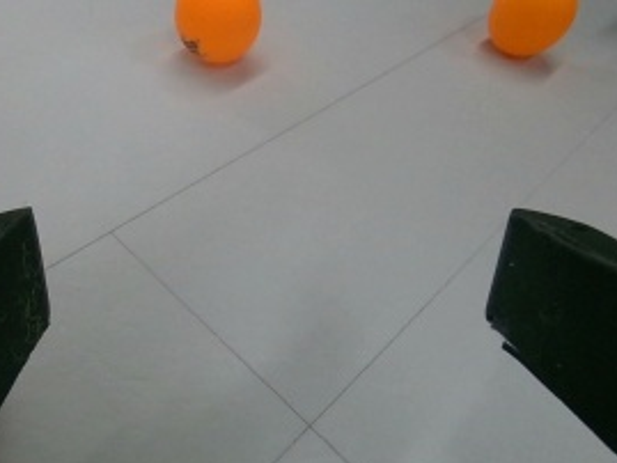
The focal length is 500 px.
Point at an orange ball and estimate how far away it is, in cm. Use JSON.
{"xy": [216, 24], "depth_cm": 21.8}
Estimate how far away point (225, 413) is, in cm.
13.6
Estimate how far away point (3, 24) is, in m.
0.249
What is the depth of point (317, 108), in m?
0.226
